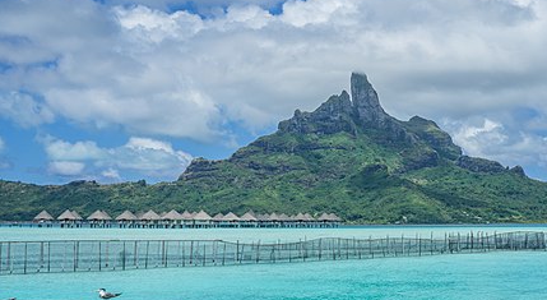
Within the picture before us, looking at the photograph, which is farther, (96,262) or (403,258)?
(403,258)

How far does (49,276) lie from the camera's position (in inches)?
1914

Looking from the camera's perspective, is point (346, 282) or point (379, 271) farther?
point (379, 271)

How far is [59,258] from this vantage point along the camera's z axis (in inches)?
2608

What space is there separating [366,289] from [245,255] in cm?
2900

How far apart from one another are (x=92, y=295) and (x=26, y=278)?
34.6 feet

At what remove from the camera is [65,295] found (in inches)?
1492

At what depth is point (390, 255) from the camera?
7708 centimetres

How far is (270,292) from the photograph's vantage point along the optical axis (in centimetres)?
4028

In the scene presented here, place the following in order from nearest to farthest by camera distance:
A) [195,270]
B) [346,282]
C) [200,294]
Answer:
[200,294]
[346,282]
[195,270]

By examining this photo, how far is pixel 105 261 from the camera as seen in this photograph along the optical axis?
61387 mm

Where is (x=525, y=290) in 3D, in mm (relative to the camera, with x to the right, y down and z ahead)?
(16489, 9178, 42090)

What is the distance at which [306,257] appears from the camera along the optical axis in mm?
69945

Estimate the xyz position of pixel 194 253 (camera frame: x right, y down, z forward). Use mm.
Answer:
(-9298, 12162, 75243)

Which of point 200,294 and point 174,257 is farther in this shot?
point 174,257

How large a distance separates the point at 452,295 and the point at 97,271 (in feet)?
95.6

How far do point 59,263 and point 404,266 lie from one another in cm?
3321

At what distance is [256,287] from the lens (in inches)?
1711

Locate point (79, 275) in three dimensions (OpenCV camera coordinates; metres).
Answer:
(-15.31, 9.88, 50.38)

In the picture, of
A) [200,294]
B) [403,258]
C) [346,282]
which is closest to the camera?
[200,294]

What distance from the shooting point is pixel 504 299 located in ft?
122

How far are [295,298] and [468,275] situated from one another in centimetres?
2193

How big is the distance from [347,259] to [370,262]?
3587 millimetres
